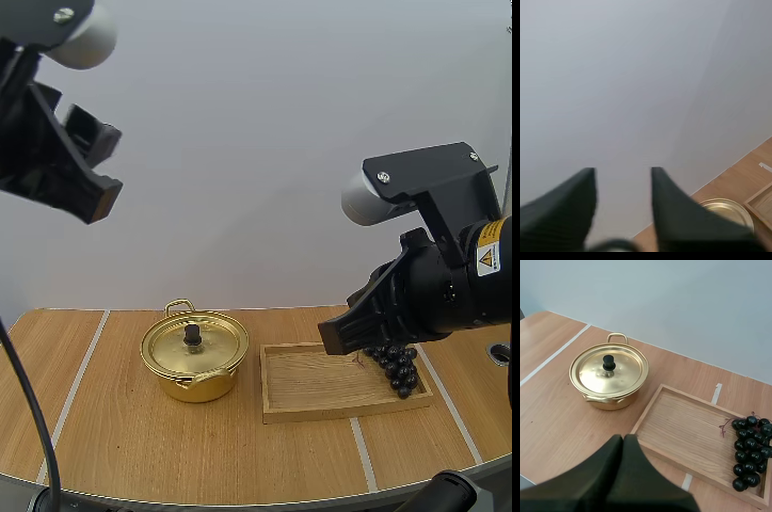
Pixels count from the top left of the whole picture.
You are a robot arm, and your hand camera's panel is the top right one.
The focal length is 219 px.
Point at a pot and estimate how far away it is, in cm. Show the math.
Location: (727, 209)
Endpoints: (709, 199), (752, 220)
Span in the image = √((752 - 709)² + (220 - 199)²) = 48 px
True span ≈ 11.0 cm
Depth = focal length · true span / span in the image = 219 · 11.0 / 48 = 50.2 cm
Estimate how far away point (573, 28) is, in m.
0.441
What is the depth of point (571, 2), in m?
0.428
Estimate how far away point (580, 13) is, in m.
0.437
